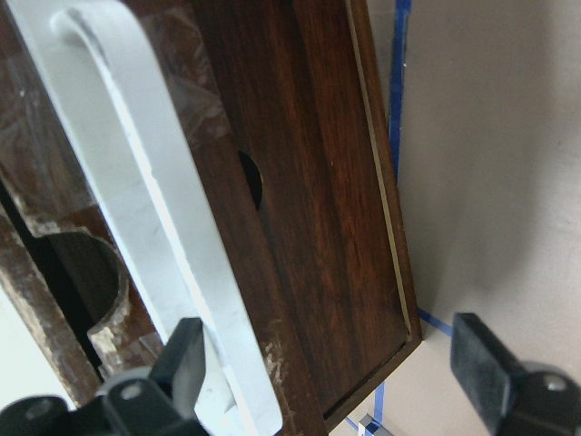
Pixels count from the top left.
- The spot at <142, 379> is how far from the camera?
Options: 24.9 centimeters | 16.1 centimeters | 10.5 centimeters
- 10.5 centimeters
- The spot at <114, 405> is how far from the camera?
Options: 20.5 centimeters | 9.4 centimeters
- 9.4 centimeters
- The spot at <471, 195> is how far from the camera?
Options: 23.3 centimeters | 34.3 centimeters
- 23.3 centimeters
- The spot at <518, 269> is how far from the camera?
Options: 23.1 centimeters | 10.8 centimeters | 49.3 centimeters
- 23.1 centimeters
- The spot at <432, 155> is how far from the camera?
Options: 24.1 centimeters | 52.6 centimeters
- 24.1 centimeters
